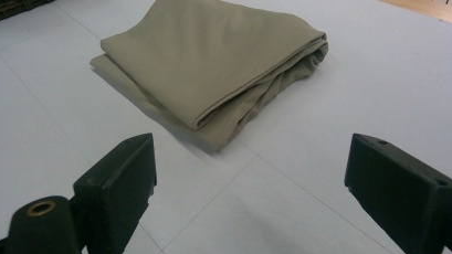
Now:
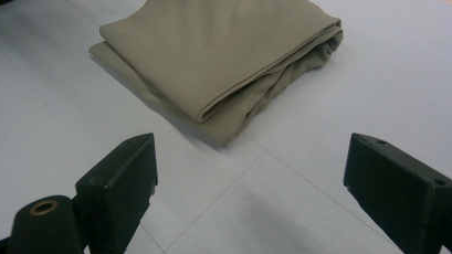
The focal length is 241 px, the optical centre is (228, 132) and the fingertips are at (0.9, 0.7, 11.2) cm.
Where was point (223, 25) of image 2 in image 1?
[217, 39]
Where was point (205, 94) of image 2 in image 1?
[199, 103]
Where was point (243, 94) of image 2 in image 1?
[235, 103]
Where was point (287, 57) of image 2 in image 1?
[276, 68]
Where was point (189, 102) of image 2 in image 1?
[185, 110]
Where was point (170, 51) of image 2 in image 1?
[167, 63]
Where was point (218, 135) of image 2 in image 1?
[212, 141]
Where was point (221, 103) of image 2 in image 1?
[214, 111]
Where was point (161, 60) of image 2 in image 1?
[159, 71]
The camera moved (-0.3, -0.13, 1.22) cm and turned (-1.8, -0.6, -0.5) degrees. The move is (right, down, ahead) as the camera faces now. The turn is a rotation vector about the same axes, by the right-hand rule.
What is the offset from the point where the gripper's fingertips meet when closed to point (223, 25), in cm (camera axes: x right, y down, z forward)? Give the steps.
In image 1: (217, 39)
Lens distortion: small
Without the rotation = (217, 39) rotated by (1.8, 0.6, 0.5) degrees = (220, 30)
Parallax in y = 30 - 25 = 5 px, too small to triangulate
Depth by eye ≈ 21.7 cm
Right of the camera = (x - centre x) · depth / focal length = (223 - 228) · 21.7 / 241 = -0.5 cm
Down from the camera = (y - centre y) · depth / focal length = (25 - 132) · 21.7 / 241 = -9.6 cm
From the fingertips = (right, down, depth) - fingertips = (-0.5, -9.6, 21.7) - (0.9, 0.7, 11.2) = (-1.4, -10.3, 10.5) cm
Between the fingers? no
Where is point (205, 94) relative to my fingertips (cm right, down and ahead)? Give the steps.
In image 1: (199, 103)
Lens distortion: small
Without the rotation = (199, 103) rotated by (1.8, 0.6, 0.5) degrees = (202, 95)
Parallax in x = 202 - 205 = -3 px, too small to triangulate
Depth by eye ≈ 16.5 cm
Right of the camera = (x - centre x) · depth / focal length = (205 - 228) · 16.5 / 241 = -1.6 cm
Down from the camera = (y - centre y) · depth / focal length = (94 - 132) · 16.5 / 241 = -2.6 cm
From the fingertips = (right, down, depth) - fingertips = (-1.6, -2.6, 16.5) - (0.9, 0.7, 11.2) = (-2.5, -3.3, 5.3) cm
Between the fingers? no
